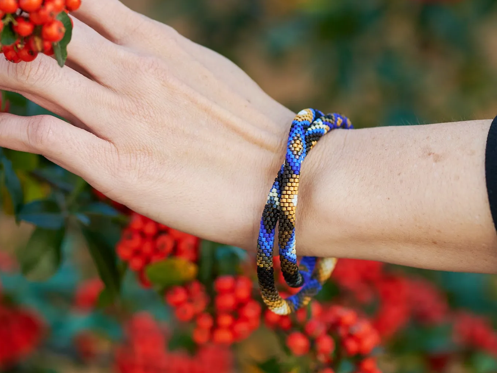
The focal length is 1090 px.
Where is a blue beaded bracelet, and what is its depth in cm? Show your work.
Location: (287, 220)
Opposite edges: (280, 314), (307, 108)
Apparent size = √((307 − 280)² + (314 − 108)²) = 208 px
Real size ≈ 8.7 cm
Depth = focal length × real size / apparent size = 1090 × 8.7 / 208 = 45.6 cm
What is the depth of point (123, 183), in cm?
45.0
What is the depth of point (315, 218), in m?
0.456
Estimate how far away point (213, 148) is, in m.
0.463
